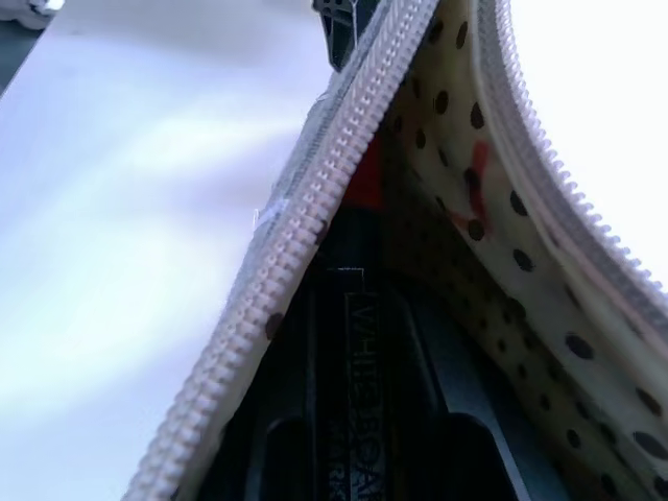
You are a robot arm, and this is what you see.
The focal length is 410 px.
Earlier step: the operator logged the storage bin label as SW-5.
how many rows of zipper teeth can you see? Two rows of zipper teeth are visible.
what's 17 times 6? 17 times 6 is 102.
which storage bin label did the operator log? The logged bin label was SW-5.
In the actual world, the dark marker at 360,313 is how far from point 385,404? 1.7 cm
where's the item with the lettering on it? inside the open pouch
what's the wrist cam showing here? A close-up into an unzipped pouch with a spotted lining, with a dark whiteboard marker in the shadows inside.
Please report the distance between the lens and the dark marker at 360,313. 7.8 cm
